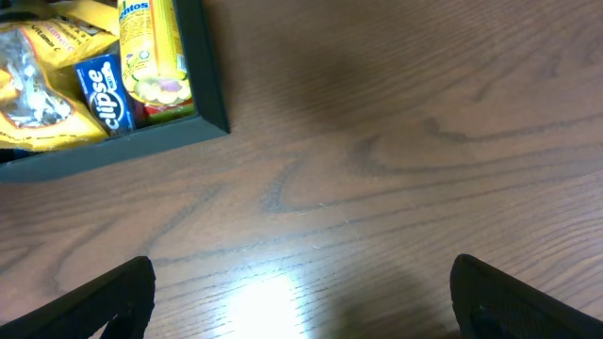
lateral correction for the blue snack bar = 169 mm left
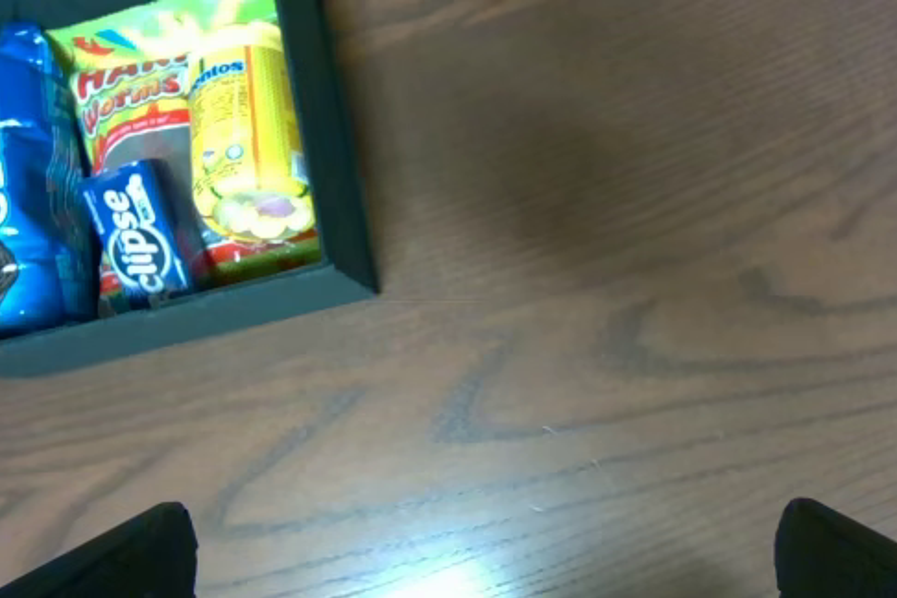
lateral correction for the blue snack bar at <30, 157> = 235 mm left
